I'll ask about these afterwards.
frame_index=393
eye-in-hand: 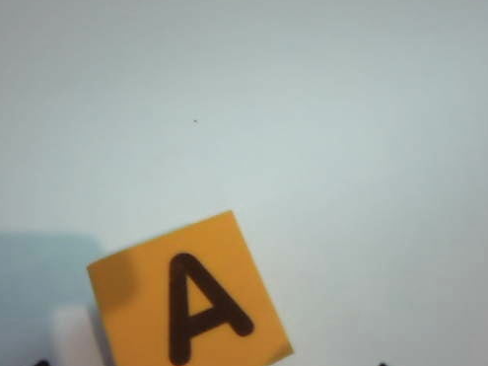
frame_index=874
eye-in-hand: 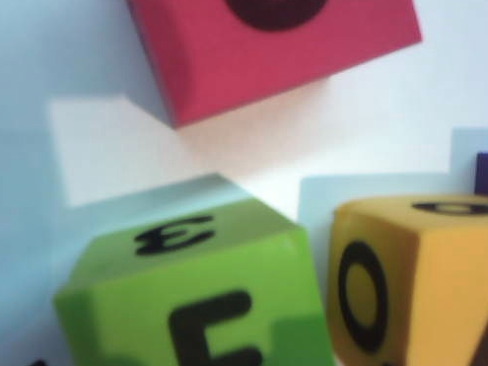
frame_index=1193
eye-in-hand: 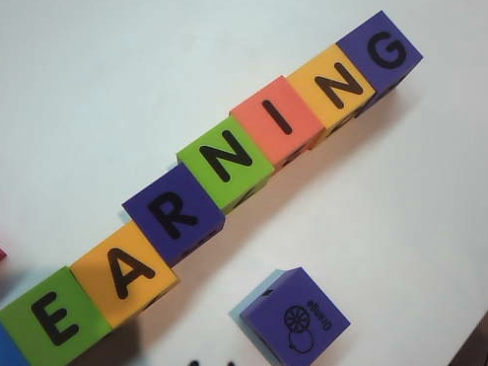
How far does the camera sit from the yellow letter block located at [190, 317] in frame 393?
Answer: around 13.3 cm
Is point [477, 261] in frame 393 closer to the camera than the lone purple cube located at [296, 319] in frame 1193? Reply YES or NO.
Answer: YES
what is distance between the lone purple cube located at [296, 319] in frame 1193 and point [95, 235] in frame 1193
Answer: around 16.5 cm
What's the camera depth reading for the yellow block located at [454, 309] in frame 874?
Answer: around 9.7 cm
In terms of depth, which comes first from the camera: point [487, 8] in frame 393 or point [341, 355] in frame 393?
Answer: point [341, 355] in frame 393
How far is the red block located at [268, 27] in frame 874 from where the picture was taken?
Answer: around 8.2 cm
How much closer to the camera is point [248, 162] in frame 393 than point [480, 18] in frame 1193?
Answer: 21.2 cm
